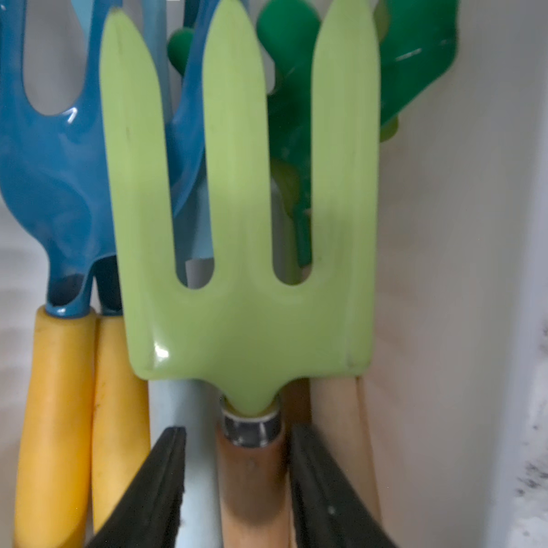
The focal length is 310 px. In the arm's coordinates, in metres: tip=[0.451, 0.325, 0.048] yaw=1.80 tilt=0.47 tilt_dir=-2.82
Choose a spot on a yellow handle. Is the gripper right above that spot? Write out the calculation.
Yellow handle: pixel (55, 436)
Where the gripper would land: (231, 447)
Error right in the picture: about -0.051 m
Error up in the picture: about 0.005 m
Picture right, in the arm's axes = (cos(yaw), sin(yaw)) = (cos(1.80), sin(1.80)) = (-0.227, 0.974)
Picture up, in the arm's axes = (-sin(yaw), cos(yaw)) = (-0.974, -0.227)
Move = error right * picture right + error up * picture up = -0.051 * (-0.227, 0.974) + 0.005 * (-0.974, -0.227) = (0.007, -0.051) m
New position = tip + move = (0.451, 0.325) + (0.007, -0.051) = (0.458, 0.274) m
Distance to move = sqrt(0.007^2 + (-0.051)^2) = 0.051 m
Lined up (within 0.02 m)? 0.051 >= 0.02, so no
